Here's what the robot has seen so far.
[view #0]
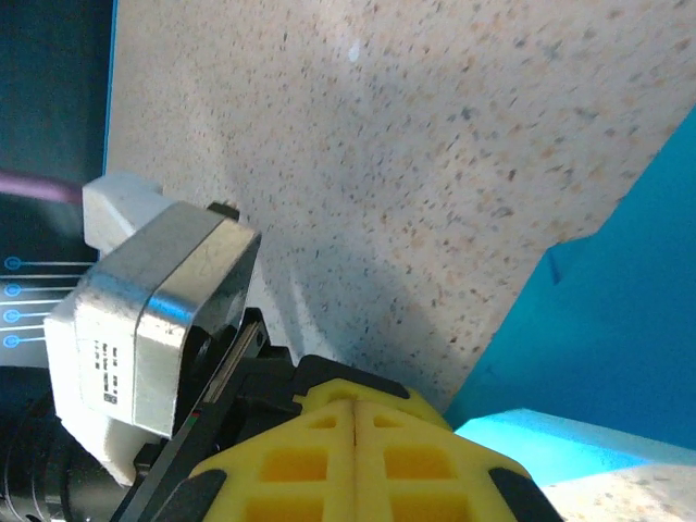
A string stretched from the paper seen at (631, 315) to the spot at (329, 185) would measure 13.8 cm.
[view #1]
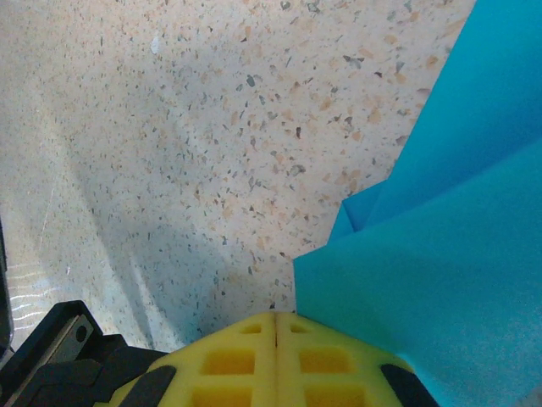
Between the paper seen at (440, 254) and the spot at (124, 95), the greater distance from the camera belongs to the spot at (124, 95).
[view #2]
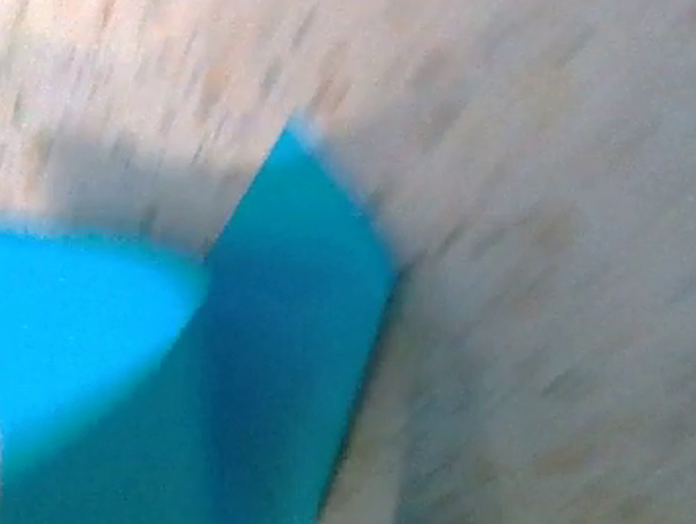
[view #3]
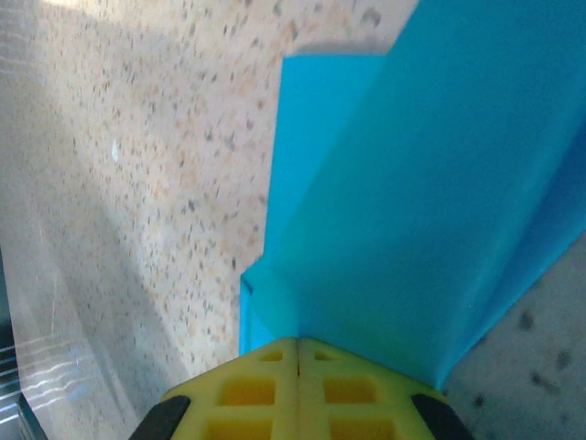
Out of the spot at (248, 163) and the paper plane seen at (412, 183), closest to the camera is the paper plane seen at (412, 183).
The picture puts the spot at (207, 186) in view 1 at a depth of 13.8 cm.
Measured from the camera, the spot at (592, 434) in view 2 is 7.3 cm away.
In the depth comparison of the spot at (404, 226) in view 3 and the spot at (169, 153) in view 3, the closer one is the spot at (404, 226) in view 3.
